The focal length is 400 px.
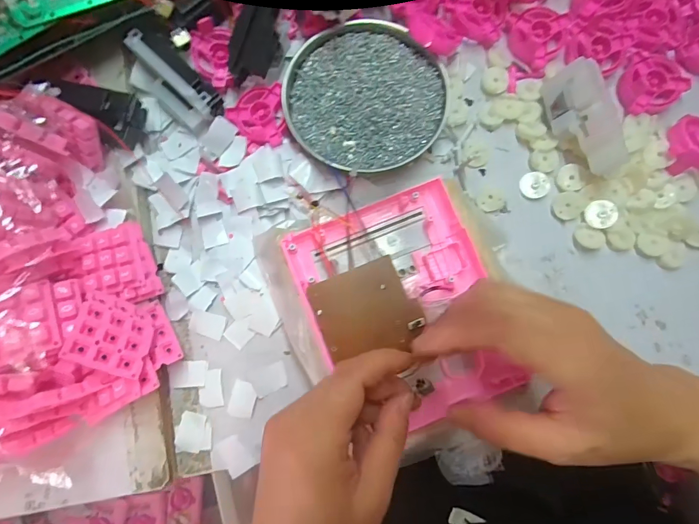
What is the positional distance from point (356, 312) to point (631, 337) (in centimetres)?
23.1

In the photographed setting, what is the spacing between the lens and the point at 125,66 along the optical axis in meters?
0.357

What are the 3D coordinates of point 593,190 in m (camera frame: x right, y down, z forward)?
(0.205, -0.060, 0.336)

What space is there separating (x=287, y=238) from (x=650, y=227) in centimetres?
30.1

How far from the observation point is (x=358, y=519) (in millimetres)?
192

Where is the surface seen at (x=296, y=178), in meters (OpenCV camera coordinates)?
(-0.046, -0.072, 0.340)

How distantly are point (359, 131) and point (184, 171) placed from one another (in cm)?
15.5

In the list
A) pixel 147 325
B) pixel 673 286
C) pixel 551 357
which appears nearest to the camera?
pixel 551 357

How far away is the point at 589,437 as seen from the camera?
0.190 meters

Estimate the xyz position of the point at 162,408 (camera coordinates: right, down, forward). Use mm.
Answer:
(-148, 116, 313)

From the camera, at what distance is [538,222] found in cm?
34.3

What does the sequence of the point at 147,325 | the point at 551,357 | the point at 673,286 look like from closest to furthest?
the point at 551,357
the point at 147,325
the point at 673,286

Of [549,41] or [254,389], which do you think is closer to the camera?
[254,389]

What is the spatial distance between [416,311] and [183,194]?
0.718 ft

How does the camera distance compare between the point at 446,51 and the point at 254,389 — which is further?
the point at 446,51

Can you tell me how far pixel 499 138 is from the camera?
0.352 m

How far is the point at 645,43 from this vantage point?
0.351 metres

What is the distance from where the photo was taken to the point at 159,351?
307mm

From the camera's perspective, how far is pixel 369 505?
7.75 inches

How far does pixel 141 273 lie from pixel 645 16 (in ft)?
1.569

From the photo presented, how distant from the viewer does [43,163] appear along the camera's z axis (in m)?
0.296

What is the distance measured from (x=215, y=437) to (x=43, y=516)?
3.088 ft
